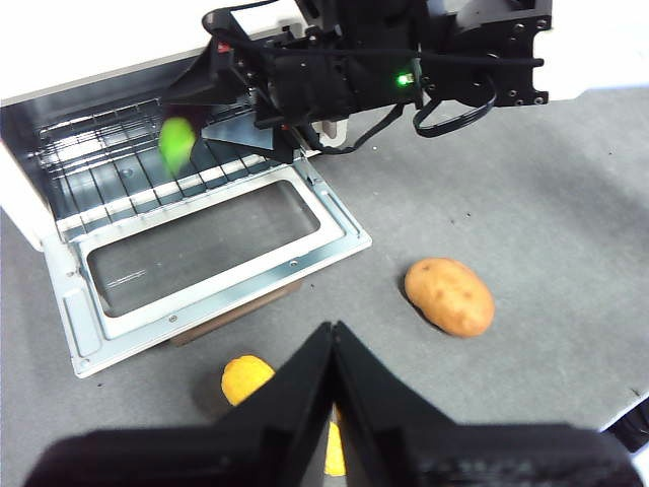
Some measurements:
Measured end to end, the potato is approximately 9.2 cm.
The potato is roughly 6.2 cm across.
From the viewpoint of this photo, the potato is 43.2 cm away.
